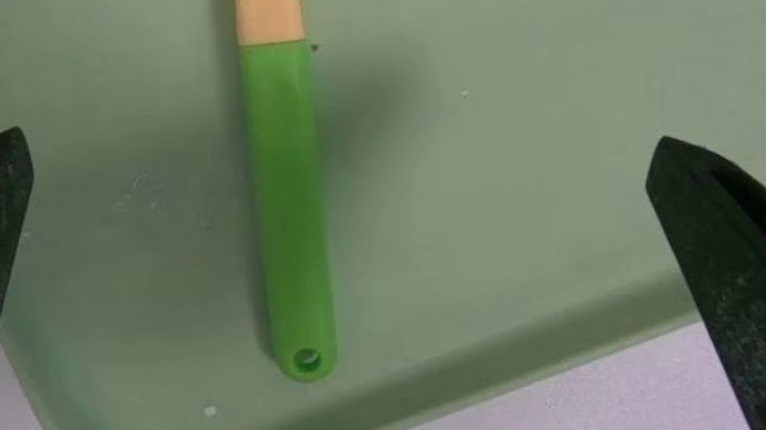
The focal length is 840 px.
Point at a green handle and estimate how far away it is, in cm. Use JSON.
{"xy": [278, 85], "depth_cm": 17.3}
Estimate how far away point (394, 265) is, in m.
0.193
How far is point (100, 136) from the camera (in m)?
0.188
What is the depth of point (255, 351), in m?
0.196
